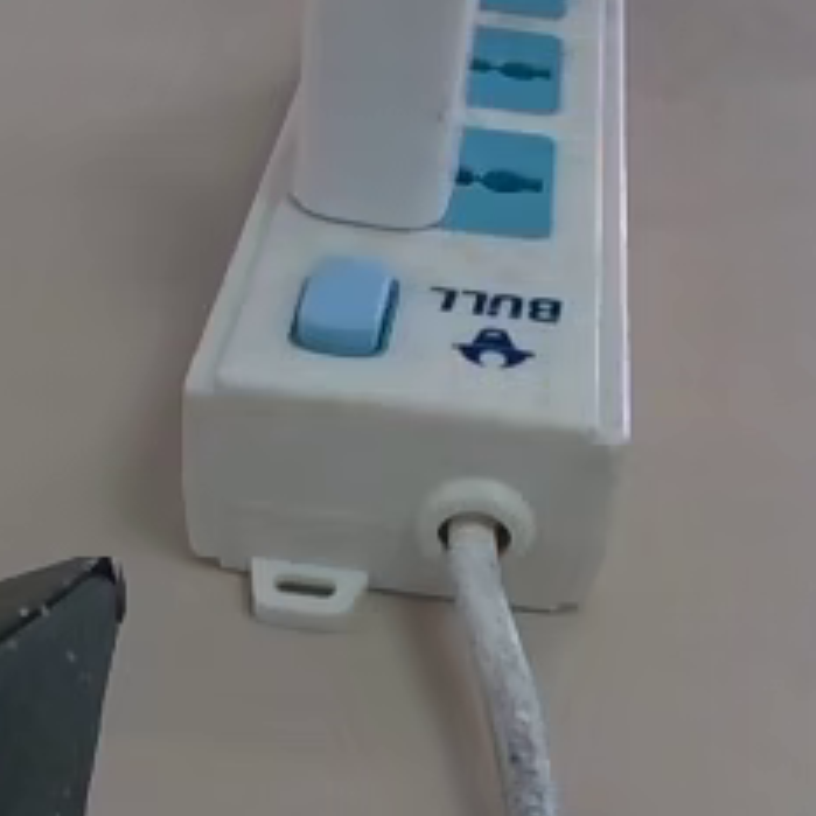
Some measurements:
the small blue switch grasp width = 1.3 centimetres
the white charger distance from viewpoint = 18.1 centimetres
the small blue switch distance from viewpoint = 17.7 centimetres
